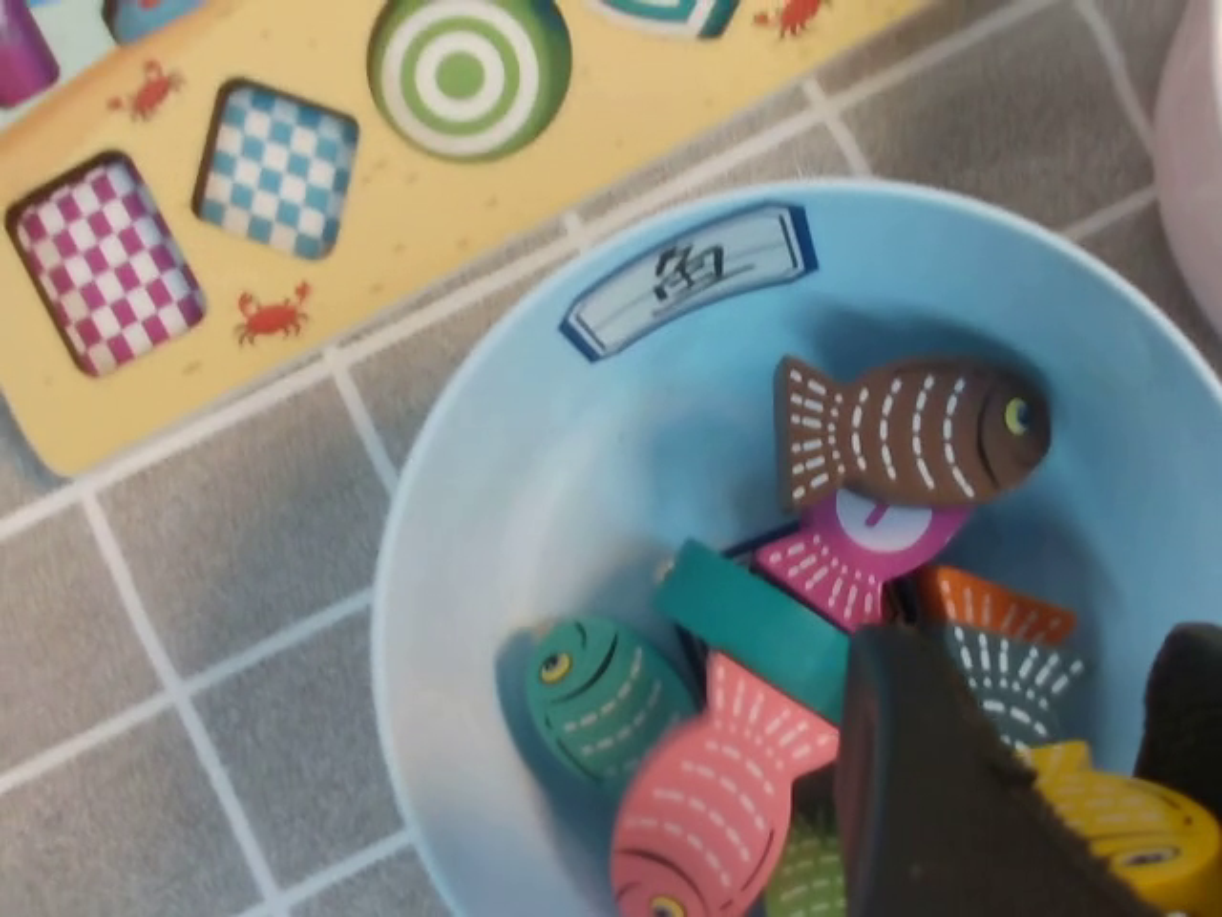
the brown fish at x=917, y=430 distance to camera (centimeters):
17.1
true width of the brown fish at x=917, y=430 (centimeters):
2.2
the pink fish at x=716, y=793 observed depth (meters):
0.166
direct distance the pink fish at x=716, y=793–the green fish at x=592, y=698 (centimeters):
2.5
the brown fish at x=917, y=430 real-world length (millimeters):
40
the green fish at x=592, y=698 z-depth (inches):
7.0
